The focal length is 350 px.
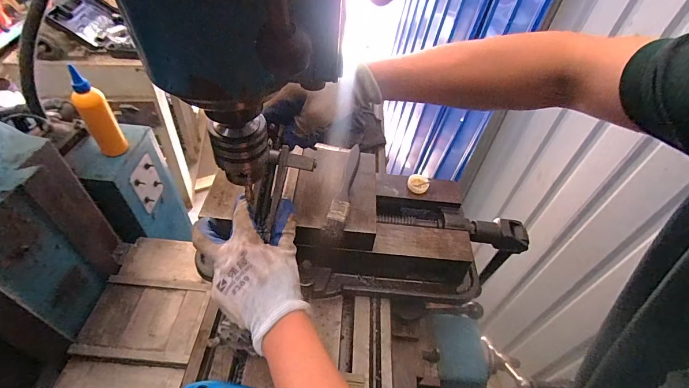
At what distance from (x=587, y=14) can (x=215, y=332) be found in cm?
112.8

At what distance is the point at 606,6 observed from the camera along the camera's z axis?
0.76 metres

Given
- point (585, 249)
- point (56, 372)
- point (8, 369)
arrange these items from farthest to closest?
point (585, 249) → point (56, 372) → point (8, 369)

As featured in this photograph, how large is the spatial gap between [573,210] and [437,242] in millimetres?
612

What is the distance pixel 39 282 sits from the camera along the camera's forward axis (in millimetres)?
498

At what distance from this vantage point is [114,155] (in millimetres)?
710

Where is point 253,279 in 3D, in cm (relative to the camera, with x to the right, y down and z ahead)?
(-9.5, 8.9, 36.1)

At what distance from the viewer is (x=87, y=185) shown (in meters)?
0.66

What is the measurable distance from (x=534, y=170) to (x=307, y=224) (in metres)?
0.83

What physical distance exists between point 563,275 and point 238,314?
0.92 m

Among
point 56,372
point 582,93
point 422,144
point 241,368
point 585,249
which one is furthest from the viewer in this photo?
point 422,144

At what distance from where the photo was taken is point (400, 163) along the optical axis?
2.21m

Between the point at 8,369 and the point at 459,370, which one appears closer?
the point at 8,369

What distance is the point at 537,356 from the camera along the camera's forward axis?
3.255 ft

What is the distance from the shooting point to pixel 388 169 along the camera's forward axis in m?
2.21

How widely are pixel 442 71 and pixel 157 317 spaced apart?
61.1cm

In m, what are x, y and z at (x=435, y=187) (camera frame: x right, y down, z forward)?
(0.144, -0.010, 0.544)

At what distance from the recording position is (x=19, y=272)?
0.47 metres

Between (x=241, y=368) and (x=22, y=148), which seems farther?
(x=22, y=148)

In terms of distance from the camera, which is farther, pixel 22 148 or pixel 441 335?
pixel 441 335

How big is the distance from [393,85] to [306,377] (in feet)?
1.05

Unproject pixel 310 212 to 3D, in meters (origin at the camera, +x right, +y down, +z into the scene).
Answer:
(-0.045, 0.024, 0.450)

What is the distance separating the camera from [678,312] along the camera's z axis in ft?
0.83
